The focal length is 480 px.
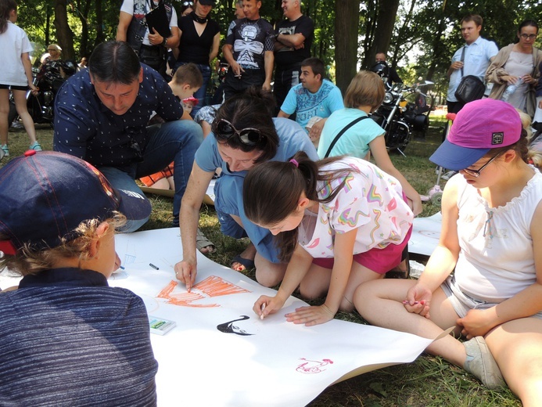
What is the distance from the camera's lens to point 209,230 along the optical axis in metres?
2.86

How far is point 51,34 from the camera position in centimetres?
2047

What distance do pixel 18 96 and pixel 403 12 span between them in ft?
58.6

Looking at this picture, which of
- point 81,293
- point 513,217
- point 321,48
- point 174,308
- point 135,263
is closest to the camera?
point 81,293

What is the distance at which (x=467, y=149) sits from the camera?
1.45 m

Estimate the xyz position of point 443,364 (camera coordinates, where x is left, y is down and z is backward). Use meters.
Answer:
(-0.58, 0.54, -1.60)

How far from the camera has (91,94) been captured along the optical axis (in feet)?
7.86

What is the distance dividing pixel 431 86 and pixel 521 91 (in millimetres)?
3063

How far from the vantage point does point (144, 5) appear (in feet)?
12.6

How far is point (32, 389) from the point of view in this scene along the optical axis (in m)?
0.79

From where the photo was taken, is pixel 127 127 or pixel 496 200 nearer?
pixel 496 200

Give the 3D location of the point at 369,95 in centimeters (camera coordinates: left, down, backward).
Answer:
(-58, -63, -279)

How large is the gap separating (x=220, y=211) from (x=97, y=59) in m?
0.89

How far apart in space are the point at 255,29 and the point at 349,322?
354cm

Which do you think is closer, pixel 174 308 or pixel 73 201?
pixel 73 201

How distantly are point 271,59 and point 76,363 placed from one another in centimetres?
415

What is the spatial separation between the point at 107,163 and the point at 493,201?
77.7 inches

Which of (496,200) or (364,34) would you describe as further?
(364,34)

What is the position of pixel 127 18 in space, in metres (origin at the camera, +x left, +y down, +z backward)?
(1.15, -1.48, -3.80)

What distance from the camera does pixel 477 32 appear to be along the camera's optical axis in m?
5.14

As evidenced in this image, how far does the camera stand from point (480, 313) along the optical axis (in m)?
1.60

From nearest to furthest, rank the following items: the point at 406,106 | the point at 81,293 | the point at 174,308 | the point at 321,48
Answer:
1. the point at 81,293
2. the point at 174,308
3. the point at 406,106
4. the point at 321,48

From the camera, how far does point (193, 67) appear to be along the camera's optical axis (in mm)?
3600
